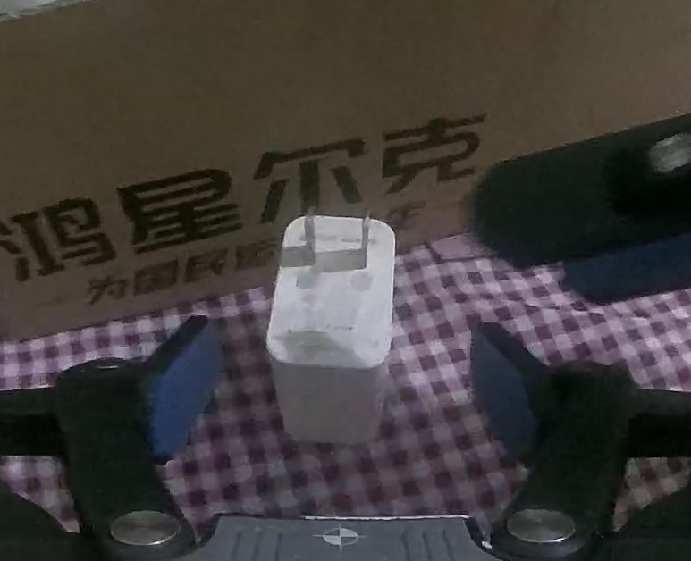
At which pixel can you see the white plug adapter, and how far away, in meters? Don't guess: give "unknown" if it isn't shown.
(331, 333), 0.15 metres

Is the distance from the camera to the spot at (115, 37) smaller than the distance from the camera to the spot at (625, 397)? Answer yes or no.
no

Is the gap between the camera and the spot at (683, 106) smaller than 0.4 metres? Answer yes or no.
yes

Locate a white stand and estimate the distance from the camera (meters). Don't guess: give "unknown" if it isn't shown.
unknown

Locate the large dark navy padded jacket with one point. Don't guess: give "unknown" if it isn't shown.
unknown

